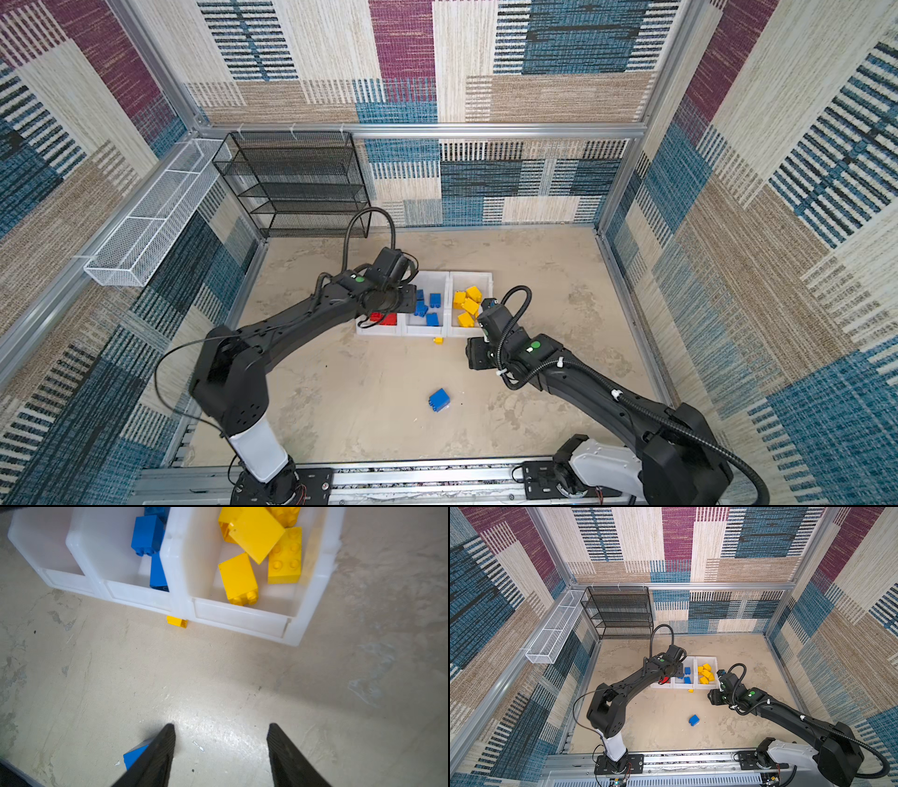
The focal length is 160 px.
closer one? the spot at pixel (96, 638) / the small yellow lego seen at (176, 621) small yellow lego seen at (176, 621)
please estimate depth for the spot at pixel (374, 590)
Answer in centimetres. Number only. 15.9
Estimate the true distance between the spot at pixel (331, 633) and the small yellow lego seen at (176, 621). Answer in centimetres. Number only. 17.5
